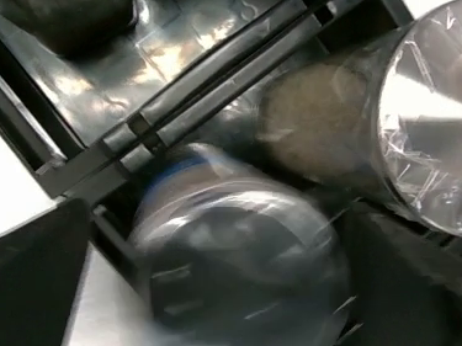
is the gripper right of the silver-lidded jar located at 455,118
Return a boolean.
false

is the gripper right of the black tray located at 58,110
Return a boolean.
true

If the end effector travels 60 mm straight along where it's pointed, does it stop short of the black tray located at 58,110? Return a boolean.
true

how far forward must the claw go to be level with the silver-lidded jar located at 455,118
About 9 mm, forward only.

